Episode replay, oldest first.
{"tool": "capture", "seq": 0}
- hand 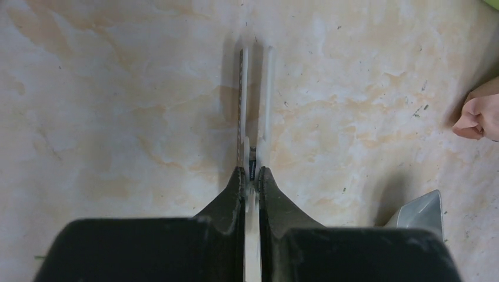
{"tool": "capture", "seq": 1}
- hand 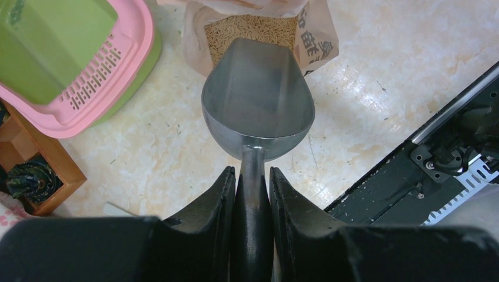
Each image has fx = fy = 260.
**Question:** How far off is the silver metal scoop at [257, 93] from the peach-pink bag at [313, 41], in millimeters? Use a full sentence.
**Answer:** As the crow flies, the peach-pink bag at [313, 41] to the silver metal scoop at [257, 93] is 92mm.

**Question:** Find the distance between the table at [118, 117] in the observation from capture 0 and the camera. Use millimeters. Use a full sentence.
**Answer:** Looking through the camera, the table at [118, 117] in the observation from capture 0 is about 150mm away.

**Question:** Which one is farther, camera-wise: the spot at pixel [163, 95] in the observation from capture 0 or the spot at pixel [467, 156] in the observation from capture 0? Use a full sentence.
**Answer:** From the camera's viewpoint, the farther of the spot at pixel [163, 95] in the observation from capture 0 and the spot at pixel [467, 156] in the observation from capture 0 is the spot at pixel [467, 156] in the observation from capture 0.

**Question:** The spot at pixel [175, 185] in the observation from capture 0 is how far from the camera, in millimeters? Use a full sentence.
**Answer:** Measured from the camera, the spot at pixel [175, 185] in the observation from capture 0 is 175mm away.

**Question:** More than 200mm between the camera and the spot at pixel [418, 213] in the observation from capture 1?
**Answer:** Yes.

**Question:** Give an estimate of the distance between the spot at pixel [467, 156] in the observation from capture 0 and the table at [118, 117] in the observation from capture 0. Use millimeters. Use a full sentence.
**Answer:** Going straight from the spot at pixel [467, 156] in the observation from capture 0 to the table at [118, 117] in the observation from capture 0 covers 378mm.

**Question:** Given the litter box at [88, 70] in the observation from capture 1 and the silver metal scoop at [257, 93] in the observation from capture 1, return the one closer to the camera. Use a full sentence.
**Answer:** Between the litter box at [88, 70] in the observation from capture 1 and the silver metal scoop at [257, 93] in the observation from capture 1, the one that comes first in depth is the silver metal scoop.

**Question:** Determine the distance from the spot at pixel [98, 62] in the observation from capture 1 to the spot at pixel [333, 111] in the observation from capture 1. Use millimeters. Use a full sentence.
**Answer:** The real-world distance between the spot at pixel [98, 62] in the observation from capture 1 and the spot at pixel [333, 111] in the observation from capture 1 is approximately 389mm.

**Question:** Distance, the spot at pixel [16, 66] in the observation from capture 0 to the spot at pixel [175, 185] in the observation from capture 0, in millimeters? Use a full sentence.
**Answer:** The 3D distance between the spot at pixel [16, 66] in the observation from capture 0 and the spot at pixel [175, 185] in the observation from capture 0 comes to 106mm.

